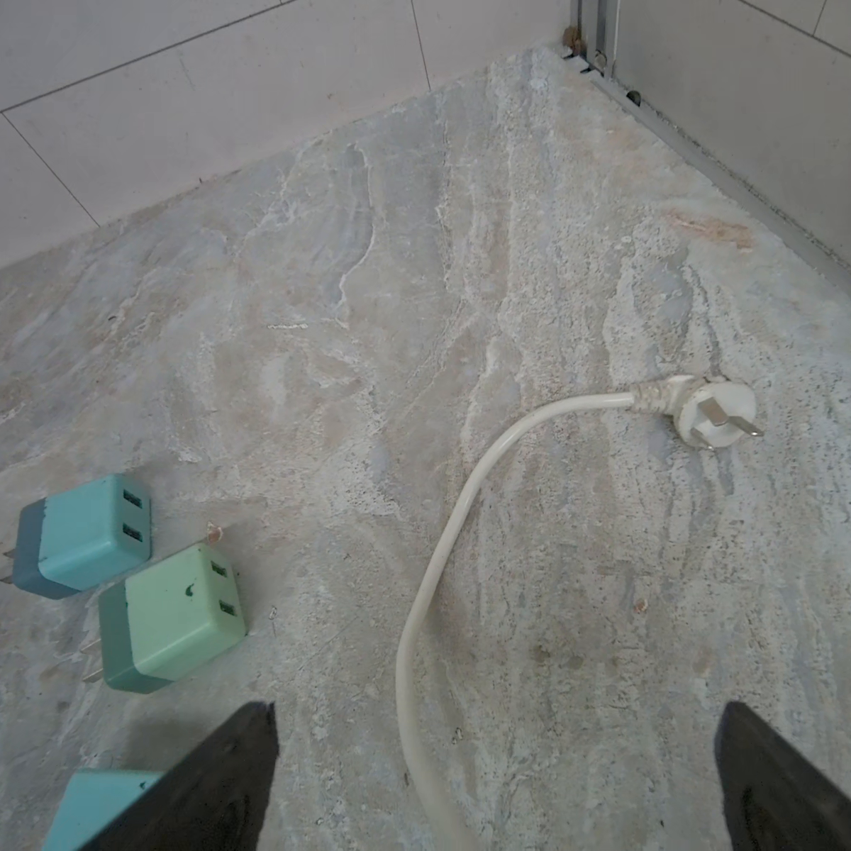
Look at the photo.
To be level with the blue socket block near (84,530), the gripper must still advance 0.12 metres.
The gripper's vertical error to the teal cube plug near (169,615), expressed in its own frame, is 0.05 metres down.
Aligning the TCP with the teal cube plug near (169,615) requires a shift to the left.
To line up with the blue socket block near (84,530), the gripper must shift left.
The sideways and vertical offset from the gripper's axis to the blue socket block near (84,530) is 0.18 metres to the left and 0.04 metres down.
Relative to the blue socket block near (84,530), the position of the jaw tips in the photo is lower.
